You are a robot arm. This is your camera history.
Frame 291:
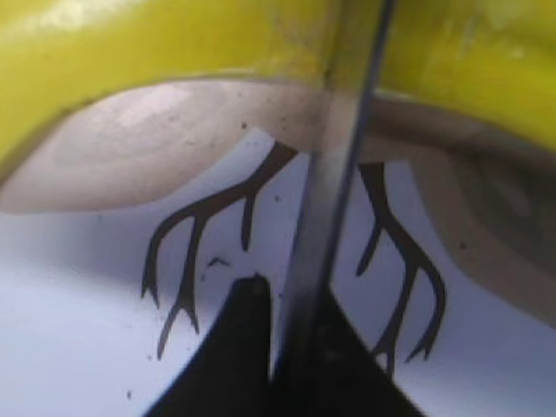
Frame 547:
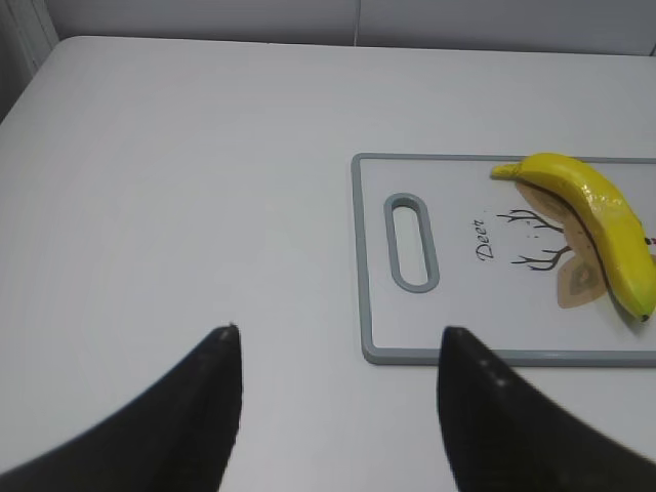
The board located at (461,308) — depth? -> About 401 mm
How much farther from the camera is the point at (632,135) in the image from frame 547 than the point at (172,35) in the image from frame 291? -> 449 mm
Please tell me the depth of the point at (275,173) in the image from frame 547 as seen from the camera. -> About 505 mm
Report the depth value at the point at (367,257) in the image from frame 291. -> About 153 mm
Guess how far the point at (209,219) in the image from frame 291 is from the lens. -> About 150 mm
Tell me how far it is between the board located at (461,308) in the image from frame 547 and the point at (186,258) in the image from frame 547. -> About 234 mm
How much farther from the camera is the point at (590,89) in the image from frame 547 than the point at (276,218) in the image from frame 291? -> 462 mm
